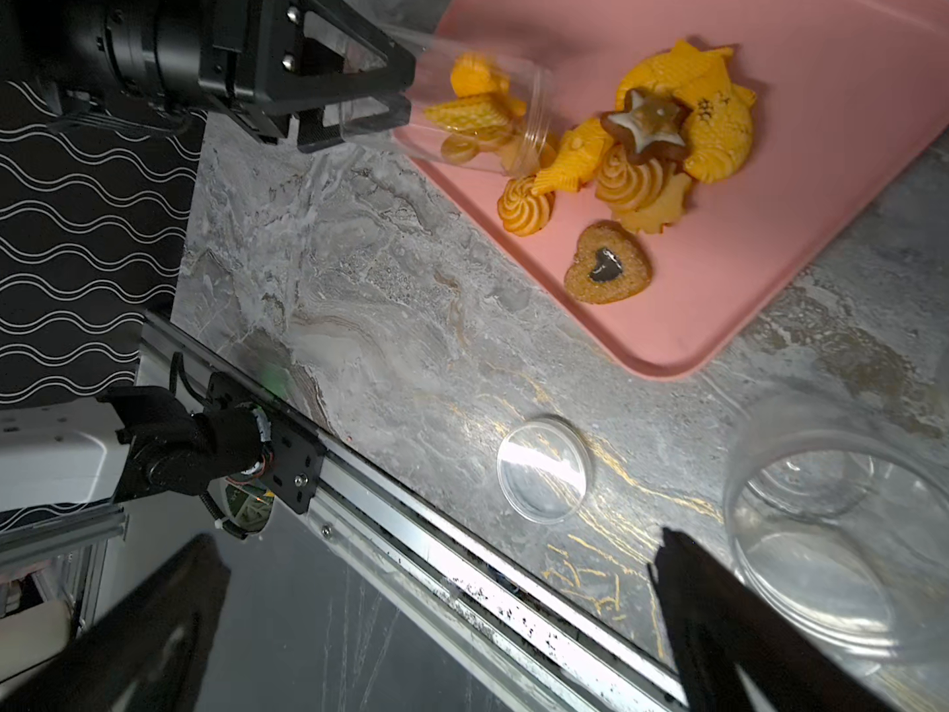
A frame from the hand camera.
the heart-shaped cookie breadth: 0.048 m
the heart-shaped cookie camera distance: 0.282 m
